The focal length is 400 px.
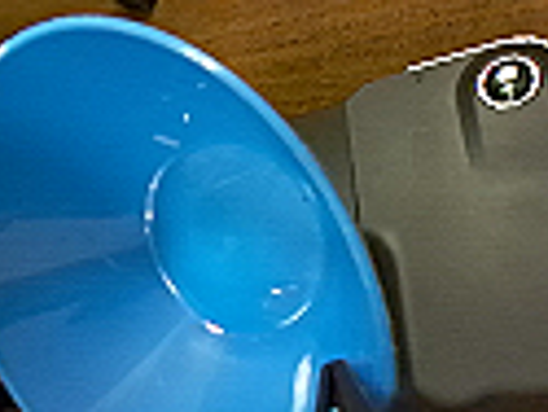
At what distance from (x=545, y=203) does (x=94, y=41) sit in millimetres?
390

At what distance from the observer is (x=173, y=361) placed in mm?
183

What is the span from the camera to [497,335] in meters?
0.358

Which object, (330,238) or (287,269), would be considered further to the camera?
(287,269)

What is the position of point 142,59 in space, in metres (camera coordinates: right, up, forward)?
(-0.041, 0.046, 0.125)

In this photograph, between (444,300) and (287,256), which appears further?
(444,300)

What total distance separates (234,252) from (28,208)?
8.7 centimetres

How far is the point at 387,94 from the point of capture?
0.463m

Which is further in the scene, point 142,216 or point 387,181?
point 387,181

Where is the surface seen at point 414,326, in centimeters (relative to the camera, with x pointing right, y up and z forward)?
(14.3, -12.3, 39.7)

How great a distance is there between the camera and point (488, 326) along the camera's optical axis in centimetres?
36.3

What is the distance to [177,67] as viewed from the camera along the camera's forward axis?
4.81 inches

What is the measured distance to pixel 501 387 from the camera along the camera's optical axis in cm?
34.9

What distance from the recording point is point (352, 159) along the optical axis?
1.549 ft

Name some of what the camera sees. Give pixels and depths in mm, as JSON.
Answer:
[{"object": "blue bowl", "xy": [168, 221], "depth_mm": 190}]

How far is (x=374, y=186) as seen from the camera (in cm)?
44.8

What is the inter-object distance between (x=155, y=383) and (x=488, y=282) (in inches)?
12.73

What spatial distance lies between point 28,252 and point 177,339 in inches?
2.92
